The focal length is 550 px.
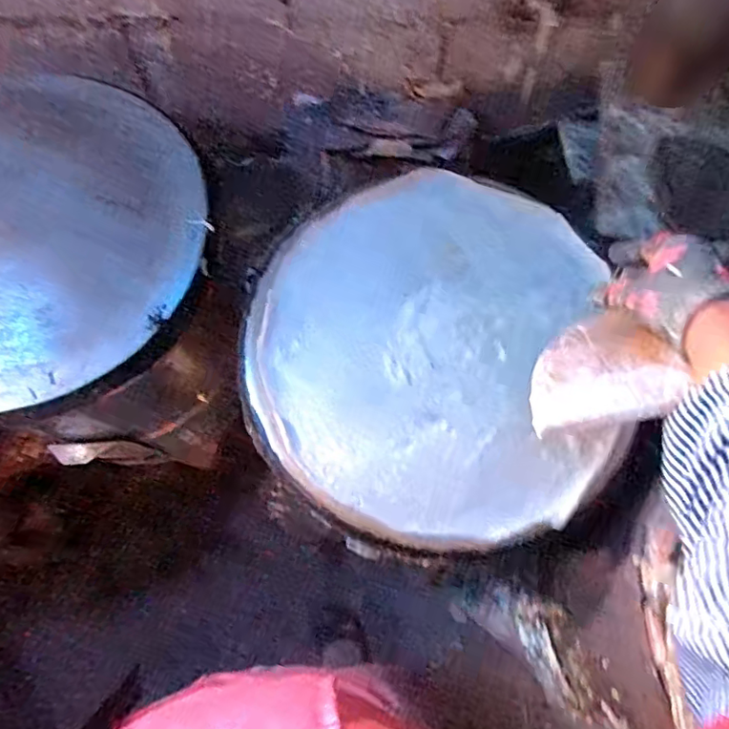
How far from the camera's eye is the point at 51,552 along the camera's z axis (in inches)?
35.62

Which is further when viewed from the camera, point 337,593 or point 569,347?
point 337,593

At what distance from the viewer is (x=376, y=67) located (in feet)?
2.39

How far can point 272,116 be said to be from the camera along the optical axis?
789 millimetres

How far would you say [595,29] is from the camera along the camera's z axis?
67.2 cm

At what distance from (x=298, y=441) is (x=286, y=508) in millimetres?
569

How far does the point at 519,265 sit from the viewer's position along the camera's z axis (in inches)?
21.67

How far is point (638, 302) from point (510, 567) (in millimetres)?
550

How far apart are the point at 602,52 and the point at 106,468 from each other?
971mm

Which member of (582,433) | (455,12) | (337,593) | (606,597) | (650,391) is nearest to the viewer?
(650,391)

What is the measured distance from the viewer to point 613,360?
42.4 cm

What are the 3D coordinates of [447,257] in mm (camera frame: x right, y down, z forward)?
(83, -107, 552)

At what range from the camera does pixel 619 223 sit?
60.8 centimetres

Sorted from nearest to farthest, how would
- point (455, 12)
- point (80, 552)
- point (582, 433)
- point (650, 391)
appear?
point (650, 391) < point (582, 433) < point (455, 12) < point (80, 552)

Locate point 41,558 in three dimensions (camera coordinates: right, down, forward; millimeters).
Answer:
(-524, 315, 896)

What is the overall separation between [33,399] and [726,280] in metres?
0.57

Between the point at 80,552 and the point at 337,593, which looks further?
the point at 337,593

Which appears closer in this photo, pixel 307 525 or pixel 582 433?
pixel 582 433

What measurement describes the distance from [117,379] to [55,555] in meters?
0.57

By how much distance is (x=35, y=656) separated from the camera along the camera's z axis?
885mm

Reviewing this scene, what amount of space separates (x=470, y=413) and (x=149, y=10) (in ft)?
1.99

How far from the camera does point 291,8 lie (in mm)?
652

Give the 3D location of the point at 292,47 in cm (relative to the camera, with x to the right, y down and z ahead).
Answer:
(-9.1, -40.3, 70.1)
